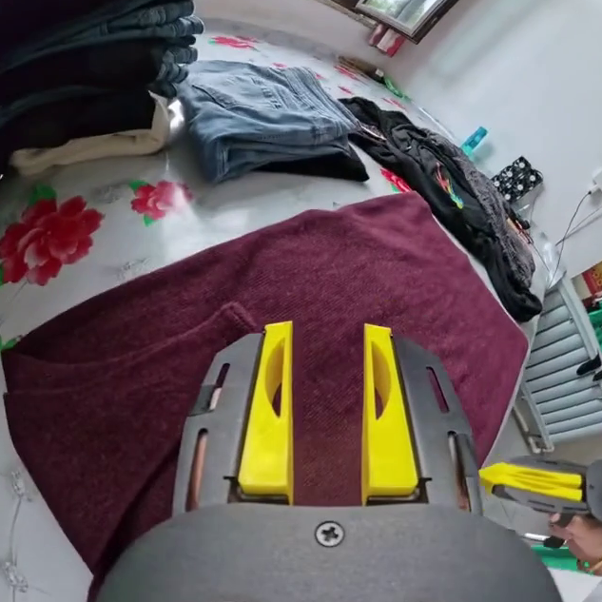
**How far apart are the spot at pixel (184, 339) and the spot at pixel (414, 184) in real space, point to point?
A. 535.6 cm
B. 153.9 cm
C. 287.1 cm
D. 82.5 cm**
D.

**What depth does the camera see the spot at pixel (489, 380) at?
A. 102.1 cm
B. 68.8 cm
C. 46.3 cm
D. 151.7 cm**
C.

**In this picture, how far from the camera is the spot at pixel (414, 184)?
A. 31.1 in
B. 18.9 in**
A.

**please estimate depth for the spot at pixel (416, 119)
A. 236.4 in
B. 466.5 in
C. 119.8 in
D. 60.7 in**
D.

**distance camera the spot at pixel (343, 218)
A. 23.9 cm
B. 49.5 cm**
B.

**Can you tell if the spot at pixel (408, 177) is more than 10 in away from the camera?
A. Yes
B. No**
A.

